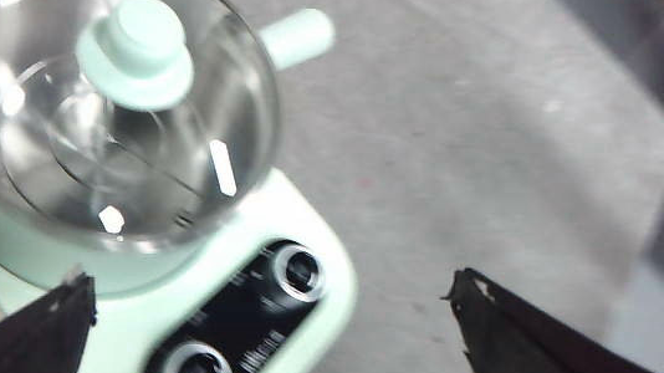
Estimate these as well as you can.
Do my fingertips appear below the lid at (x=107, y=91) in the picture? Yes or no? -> Yes.
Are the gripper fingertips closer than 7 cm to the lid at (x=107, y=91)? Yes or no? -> No.
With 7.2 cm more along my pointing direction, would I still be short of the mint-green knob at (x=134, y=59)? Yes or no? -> Yes.
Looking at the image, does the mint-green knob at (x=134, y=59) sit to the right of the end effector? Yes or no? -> No.
